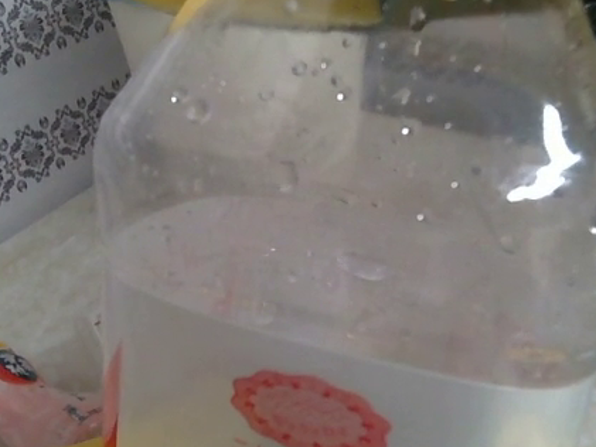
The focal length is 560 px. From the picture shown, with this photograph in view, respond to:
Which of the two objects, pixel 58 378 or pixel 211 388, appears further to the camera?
pixel 58 378

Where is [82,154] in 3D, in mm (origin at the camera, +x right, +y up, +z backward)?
(-284, 90, -735)

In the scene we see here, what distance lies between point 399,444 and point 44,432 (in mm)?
384

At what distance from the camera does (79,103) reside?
713mm

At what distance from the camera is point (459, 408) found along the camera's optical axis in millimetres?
47

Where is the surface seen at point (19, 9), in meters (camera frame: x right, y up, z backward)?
(-0.306, 0.235, -0.617)

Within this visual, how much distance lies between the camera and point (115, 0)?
47.7 centimetres

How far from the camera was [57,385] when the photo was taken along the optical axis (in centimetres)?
47.4

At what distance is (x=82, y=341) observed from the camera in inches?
20.30

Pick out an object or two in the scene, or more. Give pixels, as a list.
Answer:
- clear white-labelled bottle (354, 341)

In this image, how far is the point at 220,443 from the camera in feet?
0.17

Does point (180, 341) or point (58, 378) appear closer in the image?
point (180, 341)

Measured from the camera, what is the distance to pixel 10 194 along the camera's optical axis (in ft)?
2.17

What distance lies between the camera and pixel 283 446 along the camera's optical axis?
0.05 meters

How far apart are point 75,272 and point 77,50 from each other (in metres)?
0.28
